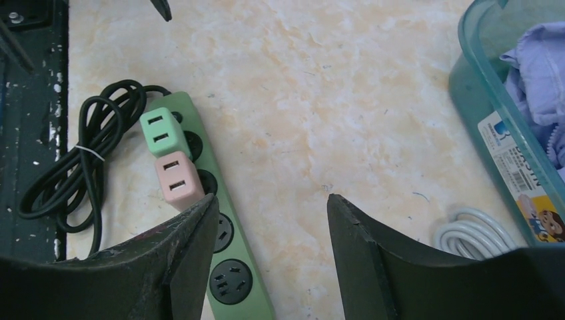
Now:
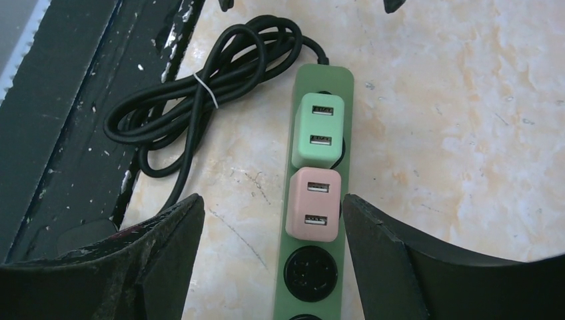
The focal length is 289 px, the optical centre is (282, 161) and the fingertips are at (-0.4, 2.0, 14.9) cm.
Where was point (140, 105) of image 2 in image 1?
[46, 185]
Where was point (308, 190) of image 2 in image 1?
[166, 171]
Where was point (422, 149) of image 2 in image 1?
[265, 116]
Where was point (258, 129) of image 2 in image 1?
[144, 161]
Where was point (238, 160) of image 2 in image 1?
[139, 189]
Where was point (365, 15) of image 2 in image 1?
[188, 53]
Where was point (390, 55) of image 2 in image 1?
[216, 69]
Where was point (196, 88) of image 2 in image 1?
[80, 153]
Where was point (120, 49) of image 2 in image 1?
[15, 158]
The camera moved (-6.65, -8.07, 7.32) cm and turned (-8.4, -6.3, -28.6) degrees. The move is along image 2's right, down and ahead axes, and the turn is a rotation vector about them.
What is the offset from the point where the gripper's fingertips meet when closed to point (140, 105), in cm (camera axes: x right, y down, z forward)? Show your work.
In image 1: (46, 185)
Lens distortion: small
Corrected for the turn = (46, 185) rotated by (8.4, 6.3, 28.6) degrees = (115, 41)
Shift in y = 41 - 105 = -64 px
Pixels from centre = 41 - 161 = -120 px
Depth = (focal length * move down - pixels from centre * move ahead) / shift = (289 * (-8.07) - (-120) * 7.32) / (-64) = (-2332.23 - (-878.4)) / (-64) = -1453.83 / (-64) = 22.7 cm
Right of the camera = (x - centre x) * depth / focal length = (140 - 282) * 22.7 / 289 = -11.2 cm
Down from the camera = (y - centre y) * depth / focal length = (105 - 161) * 22.7 / 289 = -4.4 cm
From the fingertips = (right, down, depth) - fingertips = (-11.2, -4.4, 22.7) - (-0.4, 2.0, 14.9) = (-10.8, -6.4, 7.8) cm
If I closed now, would that point be between the fingertips? no
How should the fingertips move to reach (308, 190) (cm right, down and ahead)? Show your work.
In image 1: (166, 171)
Lens distortion: small
Corrected for the turn = (166, 171) rotated by (8.4, 6.3, 28.6) degrees = (218, 82)
Shift in y = 82 - 190 = -108 px
Pixels from centre = 82 - 161 = -79 px
Depth = (focal length * move down - pixels from centre * move ahead) / shift = (289 * (-8.07) - (-79) * 7.32) / (-108) = (-2332.23 - (-578.28)) / (-108) = -1753.95 / (-108) = 16.2 cm
Right of the camera = (x - centre x) * depth / focal length = (308 - 282) * 16.2 / 289 = 1.5 cm
Down from the camera = (y - centre y) * depth / focal length = (190 - 161) * 16.2 / 289 = 1.6 cm
From the fingertips = (right, down, depth) - fingertips = (1.5, 1.6, 16.2) - (-0.4, 2.0, 14.9) = (1.9, -0.4, 1.3) cm
If I closed now, would that point be between the fingertips? maybe
